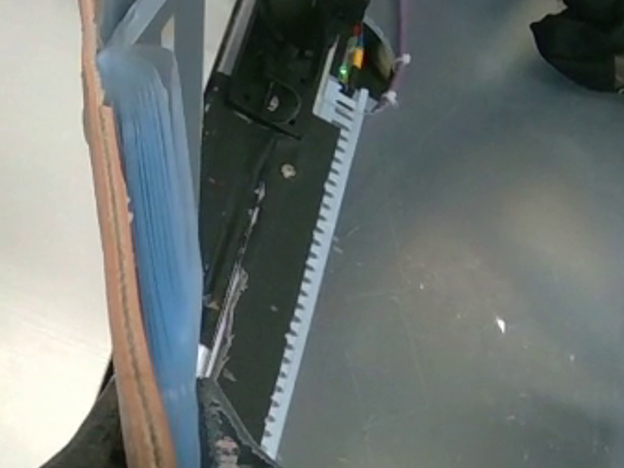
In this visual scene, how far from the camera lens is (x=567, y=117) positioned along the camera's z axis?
2.703 feet

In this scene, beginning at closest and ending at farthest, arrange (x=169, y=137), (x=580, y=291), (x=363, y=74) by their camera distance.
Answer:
1. (x=169, y=137)
2. (x=363, y=74)
3. (x=580, y=291)

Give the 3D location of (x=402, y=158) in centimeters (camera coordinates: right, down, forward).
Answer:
(7.1, -6.2, 69.1)

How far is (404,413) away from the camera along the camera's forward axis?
60.9 cm

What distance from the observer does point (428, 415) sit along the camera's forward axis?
0.620 meters

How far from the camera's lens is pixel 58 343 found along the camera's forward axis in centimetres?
48.3

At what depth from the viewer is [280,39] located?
2.103 ft

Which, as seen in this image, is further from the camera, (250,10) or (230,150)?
(250,10)

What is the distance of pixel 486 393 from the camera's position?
657 mm

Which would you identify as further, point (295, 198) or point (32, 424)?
point (295, 198)

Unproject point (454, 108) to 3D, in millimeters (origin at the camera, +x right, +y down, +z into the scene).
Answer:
(120, -109, 745)

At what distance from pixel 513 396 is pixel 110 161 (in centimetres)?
61.6

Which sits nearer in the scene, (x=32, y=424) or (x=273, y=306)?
(x=32, y=424)

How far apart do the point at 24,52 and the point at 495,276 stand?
41.9cm

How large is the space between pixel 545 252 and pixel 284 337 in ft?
0.939

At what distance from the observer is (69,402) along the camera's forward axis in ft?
1.559

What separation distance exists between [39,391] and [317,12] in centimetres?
33.5

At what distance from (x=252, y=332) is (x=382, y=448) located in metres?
0.130

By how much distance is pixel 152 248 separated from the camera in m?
0.101

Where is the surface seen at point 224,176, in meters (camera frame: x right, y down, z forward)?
(-0.066, -0.042, 0.590)

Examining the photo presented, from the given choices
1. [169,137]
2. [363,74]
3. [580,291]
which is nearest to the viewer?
[169,137]

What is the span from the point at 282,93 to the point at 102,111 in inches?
21.05

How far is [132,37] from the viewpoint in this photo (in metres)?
0.123
